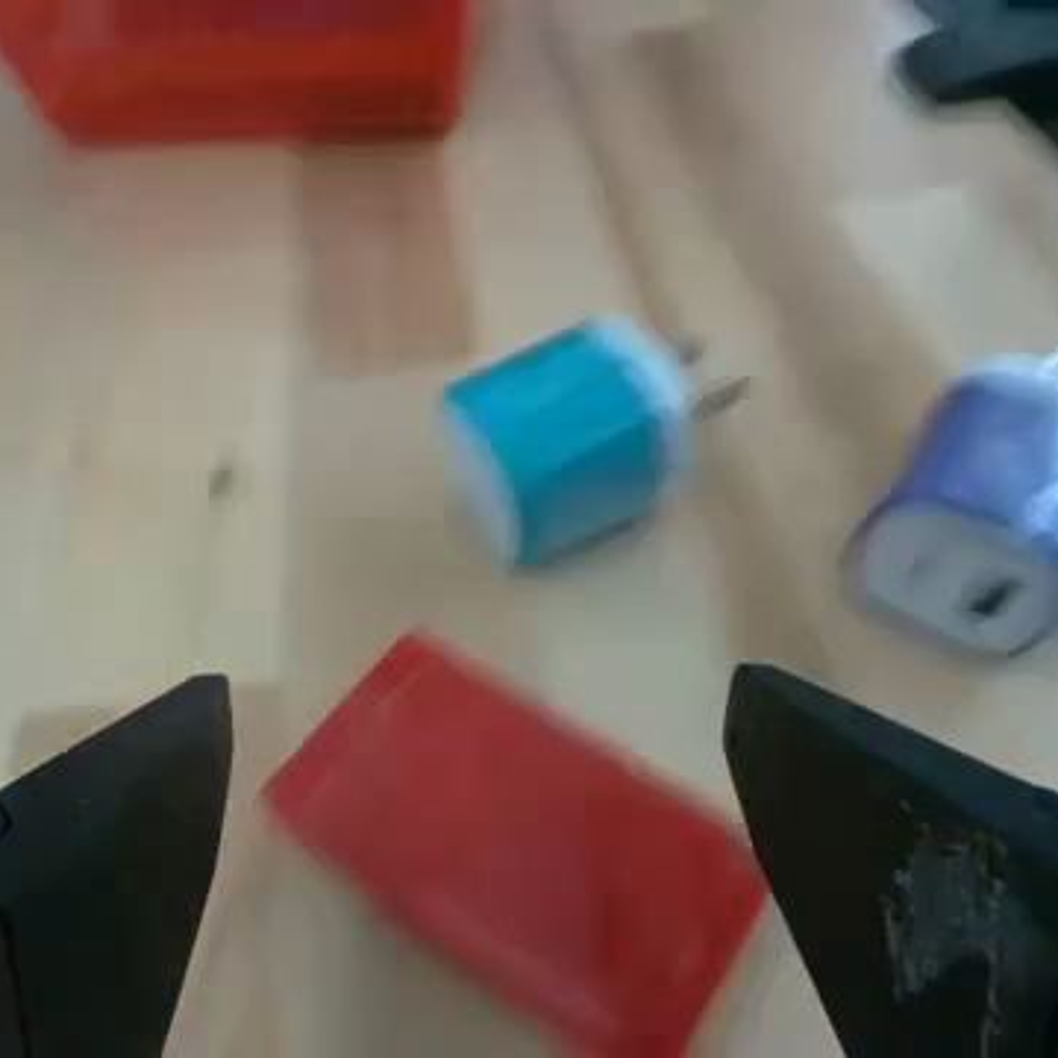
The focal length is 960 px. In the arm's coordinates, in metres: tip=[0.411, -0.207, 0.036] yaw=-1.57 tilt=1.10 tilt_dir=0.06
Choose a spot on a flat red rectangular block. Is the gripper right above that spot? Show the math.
Flat red rectangular block: pixel (518, 839)
Spot straight below the gripper: (500, 804)
Error right in the picture ≈ 0.002 m
Error up in the picture ≈ -0.005 m
Picture right, in the arm's axes = (cos(yaw), sin(yaw)) = (cos(-1.57), sin(-1.57)) = (0.001, -1.000)
Picture up, in the arm's axes = (-sin(yaw), cos(yaw)) = (1.000, 0.001)
Move = error right * picture right + error up * picture up = 0.002 * (0.001, -1.000) + (-0.005) * (1.000, 0.001) = (-0.005, -0.002) m
Goal = tip + move = (0.411, -0.207) + (-0.005, -0.002) = (0.406, -0.209) m
Length of the move = sqrt((-0.005)^2 + (-0.002)^2) = 0.005 m
Lined up (within 0.02 m)? 0.005 < 0.02, so yes
